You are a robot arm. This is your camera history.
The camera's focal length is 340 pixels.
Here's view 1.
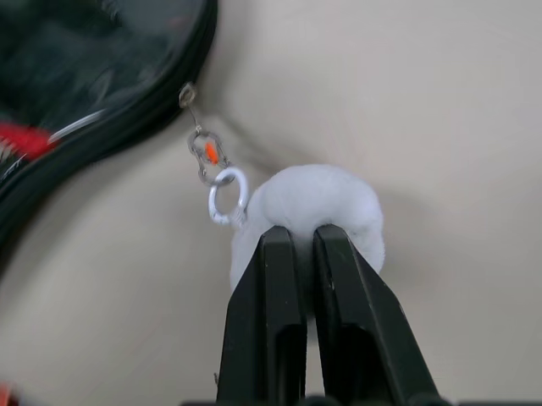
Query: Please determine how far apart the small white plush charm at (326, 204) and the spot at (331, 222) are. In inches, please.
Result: about 0.2 inches
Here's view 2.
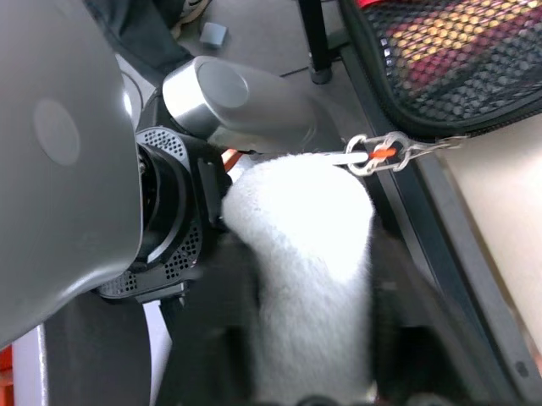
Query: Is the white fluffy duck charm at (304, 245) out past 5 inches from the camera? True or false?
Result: false
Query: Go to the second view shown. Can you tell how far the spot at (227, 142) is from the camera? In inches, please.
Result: about 11.9 inches
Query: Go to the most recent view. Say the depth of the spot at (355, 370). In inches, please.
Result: about 2.7 inches
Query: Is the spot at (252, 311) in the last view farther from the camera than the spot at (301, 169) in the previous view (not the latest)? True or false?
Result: false
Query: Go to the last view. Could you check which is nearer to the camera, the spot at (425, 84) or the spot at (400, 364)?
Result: the spot at (400, 364)
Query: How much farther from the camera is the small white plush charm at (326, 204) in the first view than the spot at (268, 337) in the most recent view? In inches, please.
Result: 0.8 inches
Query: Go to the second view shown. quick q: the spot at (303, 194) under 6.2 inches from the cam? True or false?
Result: true
